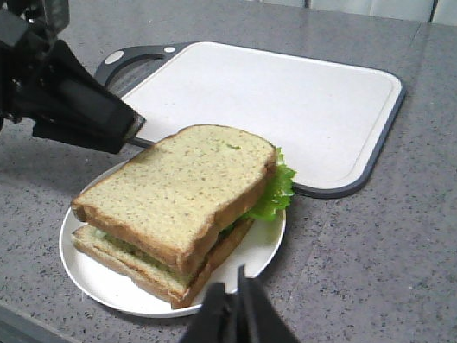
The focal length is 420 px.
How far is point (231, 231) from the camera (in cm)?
33.3
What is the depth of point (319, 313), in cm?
30.3
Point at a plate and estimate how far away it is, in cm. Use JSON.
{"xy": [111, 289], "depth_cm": 32.4}
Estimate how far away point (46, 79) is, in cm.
31.6
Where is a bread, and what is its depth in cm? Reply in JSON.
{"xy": [163, 209], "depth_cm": 29.6}
